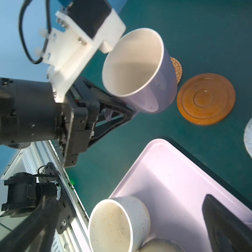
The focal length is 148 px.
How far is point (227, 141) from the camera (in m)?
0.279
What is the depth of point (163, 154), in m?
0.326
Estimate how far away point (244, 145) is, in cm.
26.5
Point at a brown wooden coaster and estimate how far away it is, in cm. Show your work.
Position in the image: (206, 98)
Endpoints: (197, 75), (215, 123)
Size in pixels = √((215 − 197)² + (123 − 75)²) = 51 px
Actual size ≈ 10.9 cm
Depth = focal length × actual size ÷ size in pixels = 148 × 10.9 ÷ 51 = 31.6 cm
